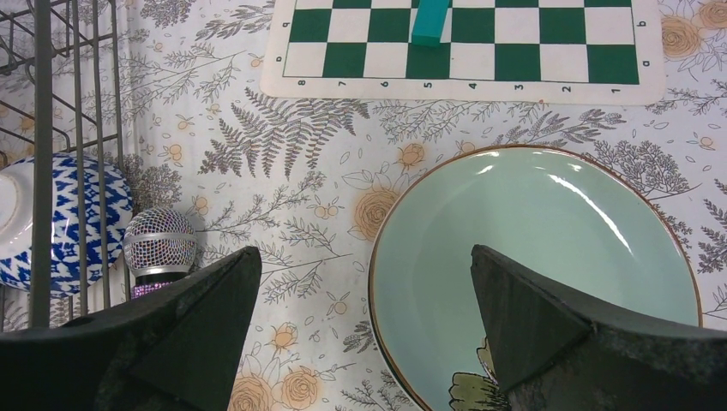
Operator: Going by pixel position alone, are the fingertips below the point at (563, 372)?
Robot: No.
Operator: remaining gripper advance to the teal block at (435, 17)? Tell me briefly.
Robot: 10 inches forward.
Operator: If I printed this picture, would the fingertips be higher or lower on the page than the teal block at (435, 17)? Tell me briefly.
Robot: In the picture, the fingertips appear lower than the teal block at (435, 17).
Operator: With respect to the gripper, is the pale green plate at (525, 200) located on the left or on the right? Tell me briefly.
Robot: Right, no doubt.
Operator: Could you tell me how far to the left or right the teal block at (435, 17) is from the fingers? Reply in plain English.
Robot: Roughly 2 inches to the right for the teal block at (435, 17).
